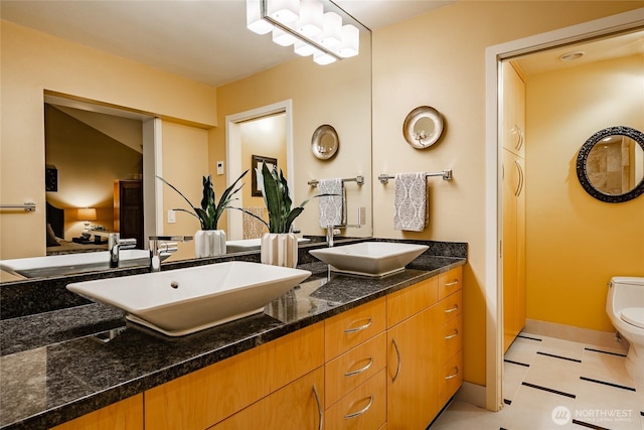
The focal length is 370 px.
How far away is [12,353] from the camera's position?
79 centimetres

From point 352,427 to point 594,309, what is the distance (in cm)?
276

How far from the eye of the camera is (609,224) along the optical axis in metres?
2.92

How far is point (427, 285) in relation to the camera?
1709mm

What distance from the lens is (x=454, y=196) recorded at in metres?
2.19

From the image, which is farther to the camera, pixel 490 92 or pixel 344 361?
pixel 490 92

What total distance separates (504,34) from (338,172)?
1205 mm

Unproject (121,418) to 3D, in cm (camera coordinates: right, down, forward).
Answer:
(-35, 36, 64)

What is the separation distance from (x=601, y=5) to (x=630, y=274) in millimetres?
2120

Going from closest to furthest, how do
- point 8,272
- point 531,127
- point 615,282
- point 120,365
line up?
point 120,365 → point 8,272 → point 615,282 → point 531,127

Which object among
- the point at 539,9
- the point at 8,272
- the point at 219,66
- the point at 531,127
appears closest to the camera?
the point at 8,272

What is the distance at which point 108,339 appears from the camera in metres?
0.86

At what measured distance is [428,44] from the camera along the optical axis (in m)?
2.25

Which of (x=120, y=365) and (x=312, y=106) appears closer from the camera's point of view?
(x=120, y=365)

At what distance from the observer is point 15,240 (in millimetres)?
1034

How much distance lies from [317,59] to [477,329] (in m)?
1.85

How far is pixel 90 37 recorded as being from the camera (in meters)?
1.19

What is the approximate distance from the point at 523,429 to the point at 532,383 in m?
0.58

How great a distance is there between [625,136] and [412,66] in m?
1.90

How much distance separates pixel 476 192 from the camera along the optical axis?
2.10 metres

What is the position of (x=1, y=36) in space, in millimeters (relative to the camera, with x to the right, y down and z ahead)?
(-873, -485, 998)

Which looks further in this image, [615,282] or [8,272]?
[615,282]

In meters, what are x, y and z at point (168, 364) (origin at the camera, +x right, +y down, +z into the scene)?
(-0.30, 0.29, 0.72)
